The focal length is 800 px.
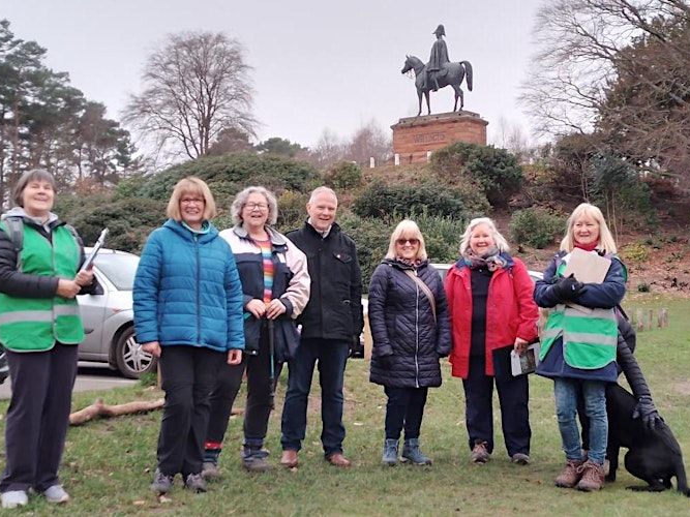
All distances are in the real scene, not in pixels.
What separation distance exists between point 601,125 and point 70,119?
93.2 ft

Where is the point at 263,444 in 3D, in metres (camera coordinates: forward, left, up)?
(5.82, 0.59, -1.34)

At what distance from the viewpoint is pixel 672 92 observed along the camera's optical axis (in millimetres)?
32057

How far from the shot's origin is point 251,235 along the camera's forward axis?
5513mm

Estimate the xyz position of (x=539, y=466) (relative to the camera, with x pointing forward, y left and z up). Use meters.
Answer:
(5.82, -1.44, -1.54)

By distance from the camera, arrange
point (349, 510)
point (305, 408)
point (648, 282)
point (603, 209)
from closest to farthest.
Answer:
point (349, 510) < point (305, 408) < point (648, 282) < point (603, 209)

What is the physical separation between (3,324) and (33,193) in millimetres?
742

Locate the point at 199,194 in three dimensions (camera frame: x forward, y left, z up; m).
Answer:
(4.96, 0.89, 0.39)

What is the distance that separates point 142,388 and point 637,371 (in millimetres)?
4660

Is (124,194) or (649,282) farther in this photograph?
(124,194)

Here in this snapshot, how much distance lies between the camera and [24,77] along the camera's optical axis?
1640 inches

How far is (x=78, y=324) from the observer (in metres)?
4.68

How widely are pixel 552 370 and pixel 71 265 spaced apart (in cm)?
305

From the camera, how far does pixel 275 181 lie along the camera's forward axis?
30.7m

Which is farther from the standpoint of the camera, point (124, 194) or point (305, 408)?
point (124, 194)

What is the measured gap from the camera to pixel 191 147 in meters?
47.0

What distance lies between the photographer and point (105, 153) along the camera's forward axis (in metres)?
50.0

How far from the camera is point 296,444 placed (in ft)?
18.9

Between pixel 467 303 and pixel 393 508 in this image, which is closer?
pixel 393 508

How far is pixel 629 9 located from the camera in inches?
1227

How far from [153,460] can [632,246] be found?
2552cm

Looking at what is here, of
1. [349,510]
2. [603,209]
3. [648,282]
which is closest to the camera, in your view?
[349,510]

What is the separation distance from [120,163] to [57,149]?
27.0ft
